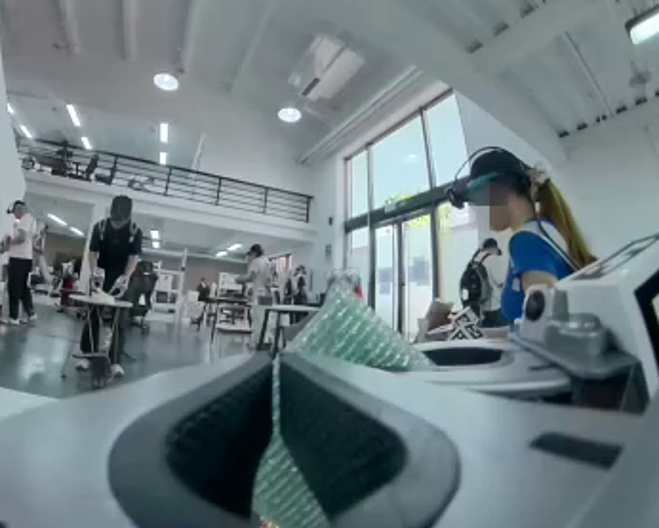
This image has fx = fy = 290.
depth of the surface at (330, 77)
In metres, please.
4.671 metres
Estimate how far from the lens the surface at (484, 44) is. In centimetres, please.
149.2 centimetres
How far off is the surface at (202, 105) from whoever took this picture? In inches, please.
215.1 inches
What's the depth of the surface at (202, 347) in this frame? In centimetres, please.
359.4 centimetres
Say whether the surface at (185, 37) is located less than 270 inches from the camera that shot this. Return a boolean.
true
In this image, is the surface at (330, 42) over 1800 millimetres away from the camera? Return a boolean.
true
